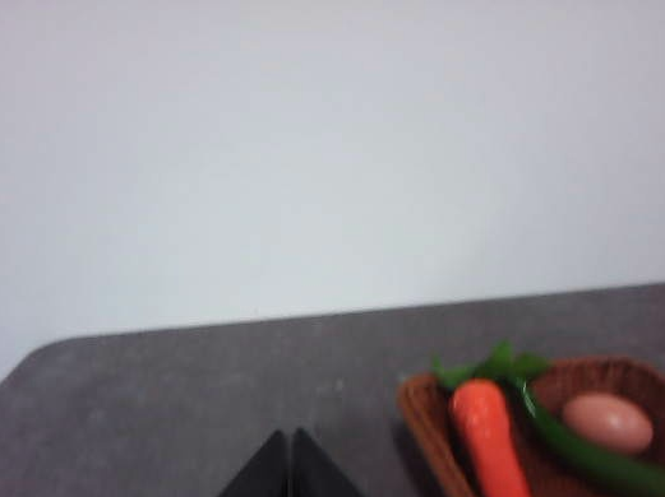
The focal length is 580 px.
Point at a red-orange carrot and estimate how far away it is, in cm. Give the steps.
Location: (478, 402)
Edge pixels: (480, 485), (524, 474)
Size in the image = √((524 − 480)² + (485 − 474)²) = 45 px
Real size ≈ 3.0 cm
Depth = focal length × real size ÷ size in the image = 580 × 3.0 ÷ 45 = 38.7 cm
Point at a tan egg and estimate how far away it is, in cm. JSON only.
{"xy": [605, 419], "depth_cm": 40.5}
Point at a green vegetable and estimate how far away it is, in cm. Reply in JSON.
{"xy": [647, 484], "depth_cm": 35.8}
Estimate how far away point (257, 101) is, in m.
0.674
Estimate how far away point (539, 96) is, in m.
0.695
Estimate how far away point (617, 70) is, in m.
0.691
